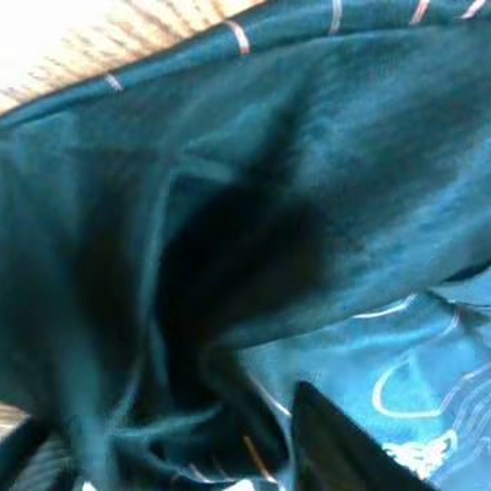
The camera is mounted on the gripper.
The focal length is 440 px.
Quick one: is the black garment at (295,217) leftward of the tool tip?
Nope.
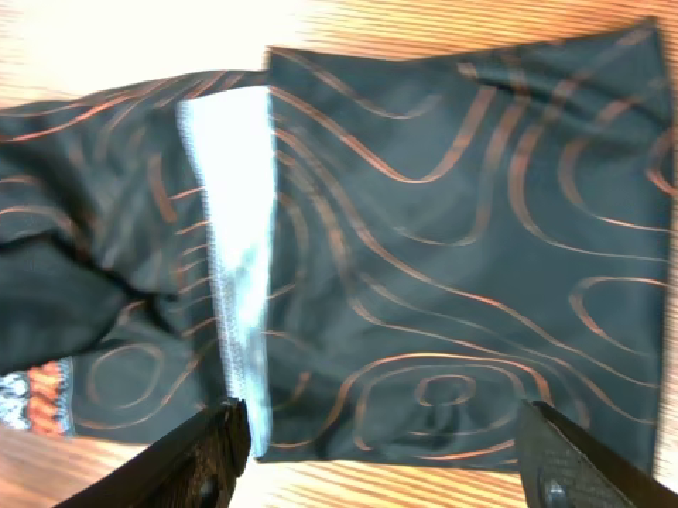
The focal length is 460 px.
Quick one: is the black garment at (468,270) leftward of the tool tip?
Nope.
